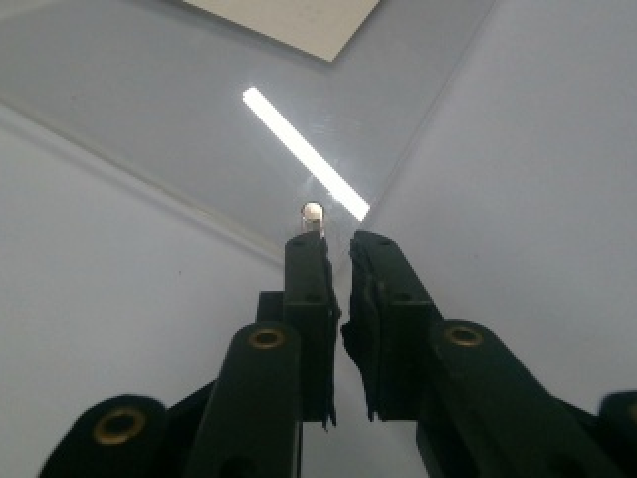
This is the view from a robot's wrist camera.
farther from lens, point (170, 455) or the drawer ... No drawer in this image.
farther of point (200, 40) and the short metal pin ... point (200, 40)
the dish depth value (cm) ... Not in frame.
